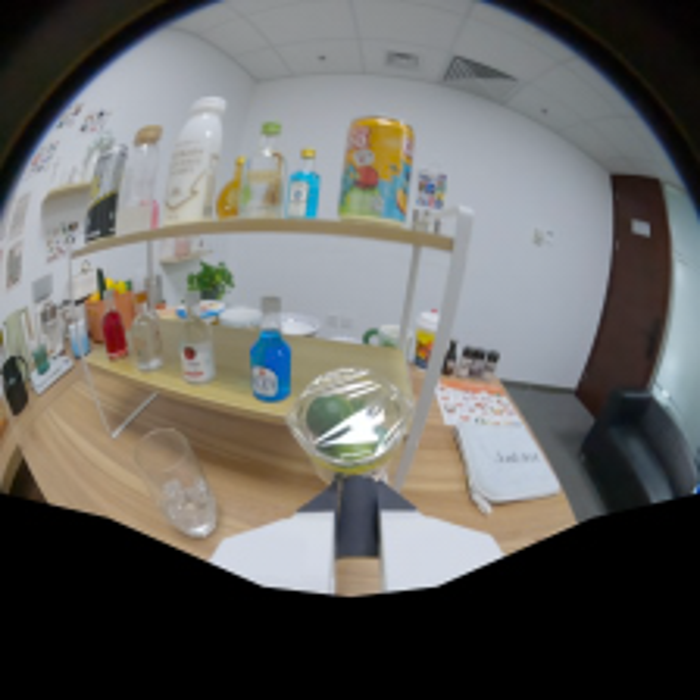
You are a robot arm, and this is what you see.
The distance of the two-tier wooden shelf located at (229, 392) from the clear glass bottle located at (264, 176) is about 209mm.
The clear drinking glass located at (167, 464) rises 136mm from the table.
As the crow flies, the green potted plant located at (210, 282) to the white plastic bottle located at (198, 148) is 1365mm.
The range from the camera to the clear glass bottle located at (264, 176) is 178mm.
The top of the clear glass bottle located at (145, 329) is 250mm above the table.
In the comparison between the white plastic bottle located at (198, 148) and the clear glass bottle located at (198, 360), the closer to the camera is the white plastic bottle.
